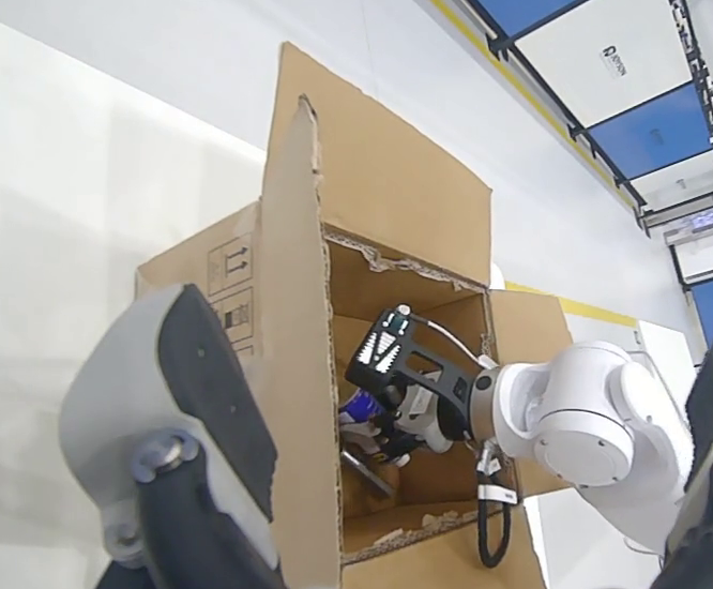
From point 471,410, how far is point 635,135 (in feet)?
14.765

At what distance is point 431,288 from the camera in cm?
53.2

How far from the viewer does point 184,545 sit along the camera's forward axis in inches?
3.02

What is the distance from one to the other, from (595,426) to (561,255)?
3.024m

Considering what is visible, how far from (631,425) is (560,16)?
10.625ft

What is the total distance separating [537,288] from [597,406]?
2460 mm

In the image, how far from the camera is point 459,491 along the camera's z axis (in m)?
0.539

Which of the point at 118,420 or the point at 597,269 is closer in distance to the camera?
the point at 118,420

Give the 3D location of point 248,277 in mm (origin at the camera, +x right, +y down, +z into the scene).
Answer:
(-67, -11, 343)

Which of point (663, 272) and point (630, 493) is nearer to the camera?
point (630, 493)

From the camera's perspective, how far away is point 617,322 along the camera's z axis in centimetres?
363.9

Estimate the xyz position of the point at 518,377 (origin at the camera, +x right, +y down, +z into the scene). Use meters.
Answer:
(0.137, 0.071, 0.419)

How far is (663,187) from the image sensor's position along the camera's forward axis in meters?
4.876

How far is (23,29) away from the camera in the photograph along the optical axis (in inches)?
42.89

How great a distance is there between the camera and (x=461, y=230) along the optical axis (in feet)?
1.744

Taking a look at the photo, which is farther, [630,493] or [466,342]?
[466,342]

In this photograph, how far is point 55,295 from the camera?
0.411 m

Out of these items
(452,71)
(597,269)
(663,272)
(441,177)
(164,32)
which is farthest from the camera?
(663,272)

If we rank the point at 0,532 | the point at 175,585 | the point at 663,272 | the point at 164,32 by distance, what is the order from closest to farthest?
1. the point at 175,585
2. the point at 0,532
3. the point at 164,32
4. the point at 663,272

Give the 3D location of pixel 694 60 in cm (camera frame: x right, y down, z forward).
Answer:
(235.0, -167.4, 318.8)

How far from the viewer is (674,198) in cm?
505.7

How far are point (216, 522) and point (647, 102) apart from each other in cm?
447.5

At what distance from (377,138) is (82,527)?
1.179 feet
